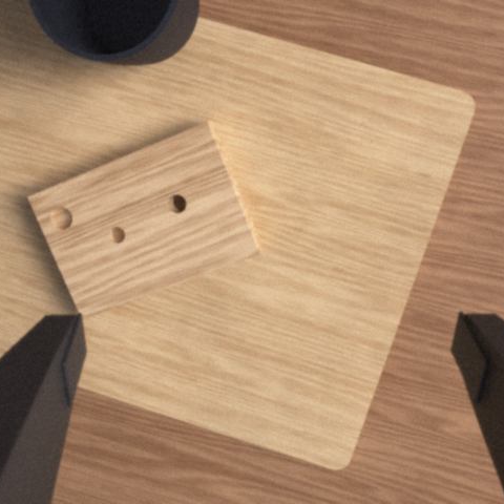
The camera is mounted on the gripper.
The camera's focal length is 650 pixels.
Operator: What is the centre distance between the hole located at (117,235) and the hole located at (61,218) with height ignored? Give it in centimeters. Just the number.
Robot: 3
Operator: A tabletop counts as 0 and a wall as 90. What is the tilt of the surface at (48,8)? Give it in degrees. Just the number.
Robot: 89
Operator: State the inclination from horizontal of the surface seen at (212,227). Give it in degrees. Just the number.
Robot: 0
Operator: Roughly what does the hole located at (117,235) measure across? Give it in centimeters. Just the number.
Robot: 1
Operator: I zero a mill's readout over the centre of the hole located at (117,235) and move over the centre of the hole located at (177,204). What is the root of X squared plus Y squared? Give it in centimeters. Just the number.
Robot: 4
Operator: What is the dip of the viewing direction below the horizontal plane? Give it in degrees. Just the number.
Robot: 77
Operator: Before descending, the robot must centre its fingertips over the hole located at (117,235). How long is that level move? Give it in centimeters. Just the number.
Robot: 10
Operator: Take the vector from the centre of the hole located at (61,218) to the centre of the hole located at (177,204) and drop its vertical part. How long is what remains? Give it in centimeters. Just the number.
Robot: 7
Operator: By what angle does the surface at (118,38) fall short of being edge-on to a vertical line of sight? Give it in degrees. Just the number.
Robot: 90
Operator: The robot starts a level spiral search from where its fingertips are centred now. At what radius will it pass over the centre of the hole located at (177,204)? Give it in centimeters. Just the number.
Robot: 7
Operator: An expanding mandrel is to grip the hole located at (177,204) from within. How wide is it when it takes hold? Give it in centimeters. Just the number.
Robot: 1
